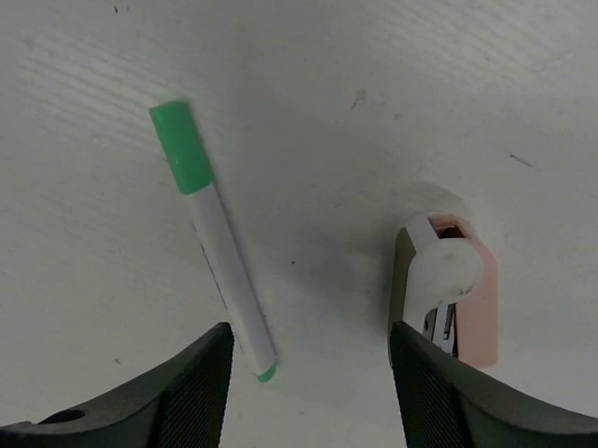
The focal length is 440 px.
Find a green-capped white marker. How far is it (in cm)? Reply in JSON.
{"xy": [174, 124], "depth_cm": 15.1}
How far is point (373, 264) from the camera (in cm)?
18.0
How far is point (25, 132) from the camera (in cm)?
15.7
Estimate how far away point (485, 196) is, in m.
0.165
